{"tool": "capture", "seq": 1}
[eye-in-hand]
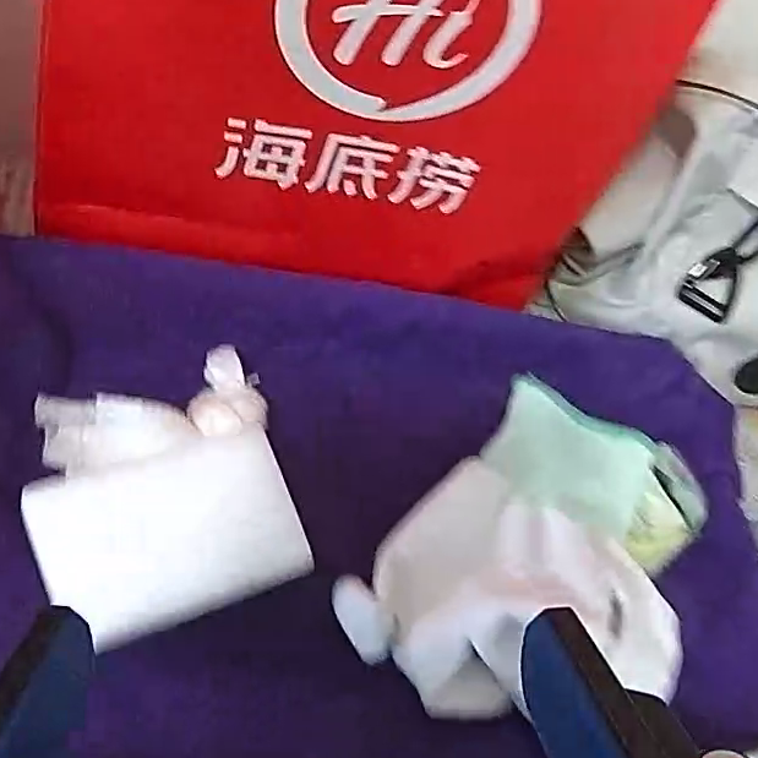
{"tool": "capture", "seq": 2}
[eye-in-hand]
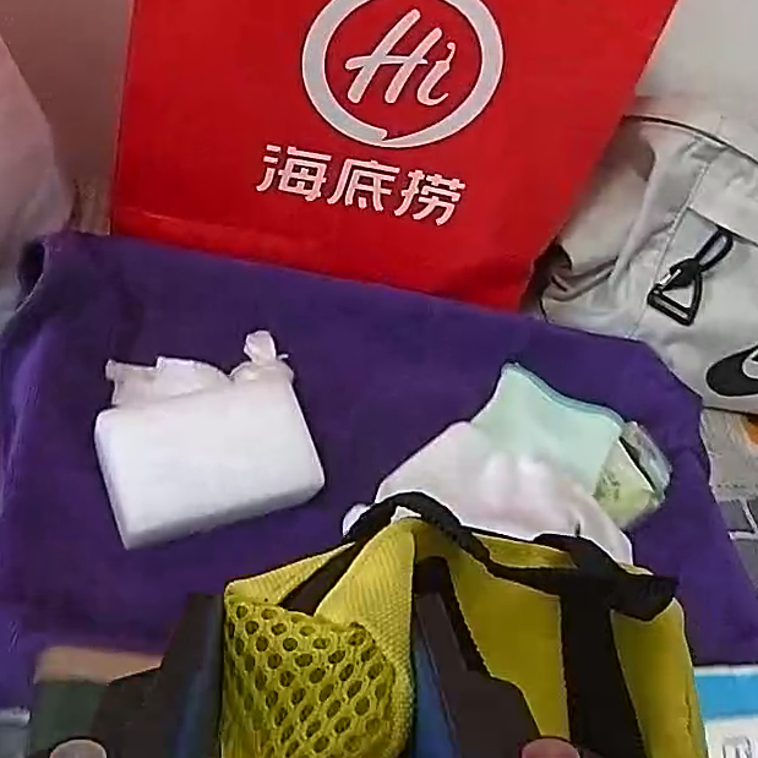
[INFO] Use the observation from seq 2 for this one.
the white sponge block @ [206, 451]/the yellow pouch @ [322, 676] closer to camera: the yellow pouch
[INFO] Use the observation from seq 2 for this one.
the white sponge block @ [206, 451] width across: 83 mm
